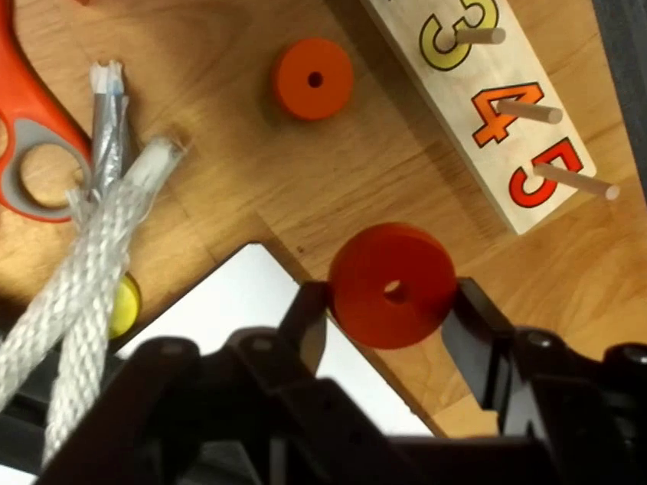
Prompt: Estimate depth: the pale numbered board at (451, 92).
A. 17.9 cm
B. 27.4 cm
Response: B.

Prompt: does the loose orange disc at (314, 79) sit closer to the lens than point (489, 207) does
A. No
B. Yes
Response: B.

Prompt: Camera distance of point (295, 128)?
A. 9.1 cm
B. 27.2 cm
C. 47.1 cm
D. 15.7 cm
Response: B.

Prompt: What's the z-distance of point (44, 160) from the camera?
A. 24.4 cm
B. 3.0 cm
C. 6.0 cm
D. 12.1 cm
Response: A.

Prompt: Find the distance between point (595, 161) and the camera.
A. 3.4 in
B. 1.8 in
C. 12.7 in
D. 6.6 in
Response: C.

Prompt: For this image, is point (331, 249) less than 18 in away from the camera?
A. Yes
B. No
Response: A.

